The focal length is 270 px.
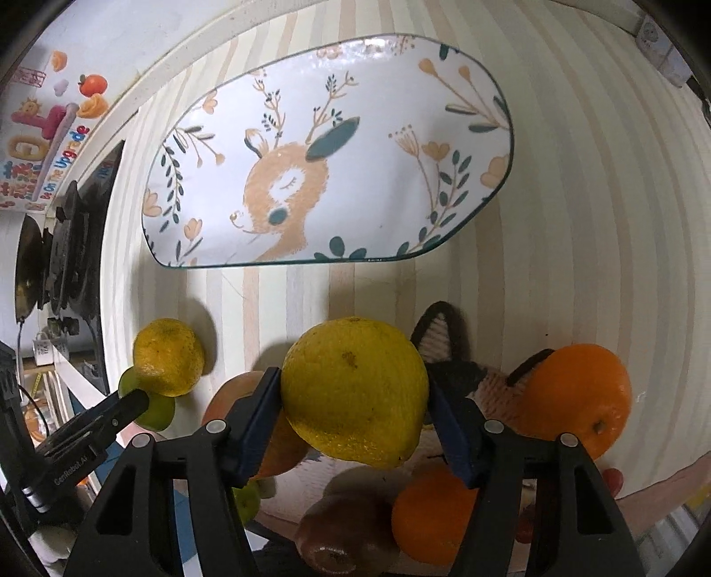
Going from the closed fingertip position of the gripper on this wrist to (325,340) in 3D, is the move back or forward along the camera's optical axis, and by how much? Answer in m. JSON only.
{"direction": "back", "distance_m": 0.035}

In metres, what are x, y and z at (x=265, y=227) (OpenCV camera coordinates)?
(-0.054, -0.045, 0.158)

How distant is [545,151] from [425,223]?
0.10 m

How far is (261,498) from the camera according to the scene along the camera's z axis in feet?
0.59

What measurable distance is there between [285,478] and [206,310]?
141mm

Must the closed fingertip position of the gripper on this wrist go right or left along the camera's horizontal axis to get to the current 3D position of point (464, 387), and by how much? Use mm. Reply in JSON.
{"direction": "right", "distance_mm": 58}

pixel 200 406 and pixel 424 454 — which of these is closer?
pixel 424 454

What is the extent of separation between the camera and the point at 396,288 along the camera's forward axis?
146 mm

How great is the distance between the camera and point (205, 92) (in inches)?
7.86

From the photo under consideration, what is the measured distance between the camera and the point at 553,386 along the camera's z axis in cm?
9.1

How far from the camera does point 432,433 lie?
140mm

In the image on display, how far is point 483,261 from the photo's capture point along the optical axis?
0.13 metres

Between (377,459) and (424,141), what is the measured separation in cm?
15.4

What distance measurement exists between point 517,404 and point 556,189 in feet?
0.41

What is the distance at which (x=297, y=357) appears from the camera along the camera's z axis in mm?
95

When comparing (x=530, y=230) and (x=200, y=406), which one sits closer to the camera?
(x=530, y=230)

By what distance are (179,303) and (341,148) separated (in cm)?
17.7

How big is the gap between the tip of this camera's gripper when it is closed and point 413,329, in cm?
4.0

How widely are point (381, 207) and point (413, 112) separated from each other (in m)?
0.07

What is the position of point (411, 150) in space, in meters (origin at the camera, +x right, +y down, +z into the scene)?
(0.032, -0.083, 0.133)

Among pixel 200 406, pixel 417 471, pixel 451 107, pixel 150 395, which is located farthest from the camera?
pixel 200 406

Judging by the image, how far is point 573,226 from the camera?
113 mm

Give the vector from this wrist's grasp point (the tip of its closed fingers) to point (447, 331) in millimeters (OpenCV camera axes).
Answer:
(48, -21, 8)

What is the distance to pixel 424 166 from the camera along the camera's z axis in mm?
131

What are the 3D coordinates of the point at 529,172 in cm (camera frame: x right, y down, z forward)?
(9.9, -7.3, 12.0)

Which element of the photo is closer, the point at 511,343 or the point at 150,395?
the point at 511,343

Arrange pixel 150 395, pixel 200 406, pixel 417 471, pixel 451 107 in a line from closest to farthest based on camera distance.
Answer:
1. pixel 451 107
2. pixel 417 471
3. pixel 150 395
4. pixel 200 406
